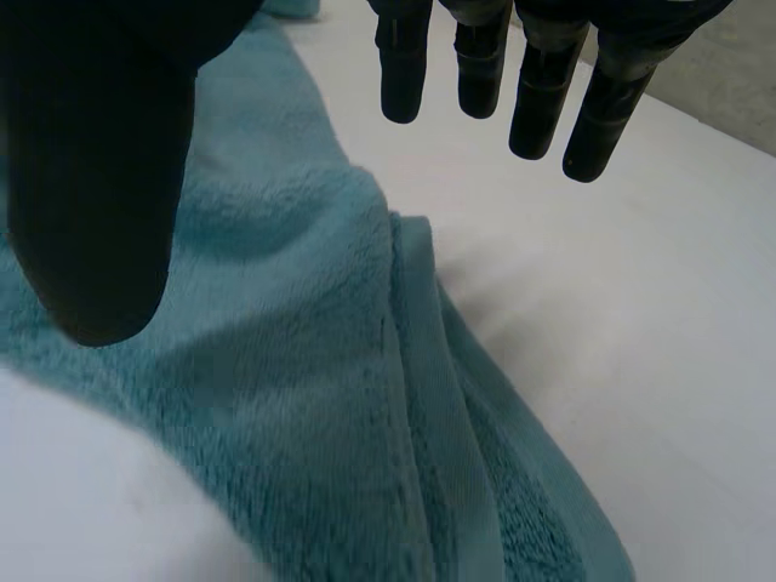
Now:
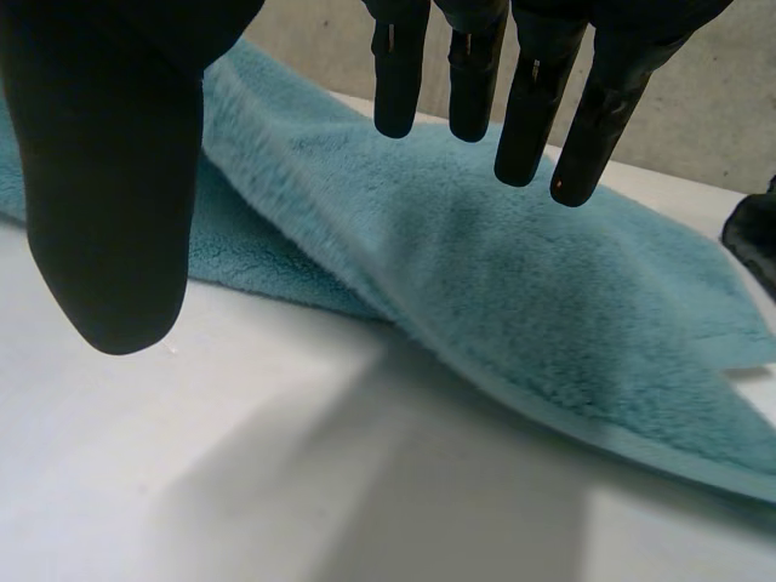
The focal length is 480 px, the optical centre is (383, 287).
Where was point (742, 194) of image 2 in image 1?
out of view
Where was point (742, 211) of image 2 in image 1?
out of view
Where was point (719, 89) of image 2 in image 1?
out of view
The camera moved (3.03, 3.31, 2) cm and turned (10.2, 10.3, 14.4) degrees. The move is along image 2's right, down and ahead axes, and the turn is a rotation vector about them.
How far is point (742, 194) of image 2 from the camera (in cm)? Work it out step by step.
Match in image 1: out of view, so can't triangulate
Estimated depth ≈ 58.6 cm
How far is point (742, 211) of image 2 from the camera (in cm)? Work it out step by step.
Match in image 1: out of view, so can't triangulate
Estimated depth ≈ 37.0 cm
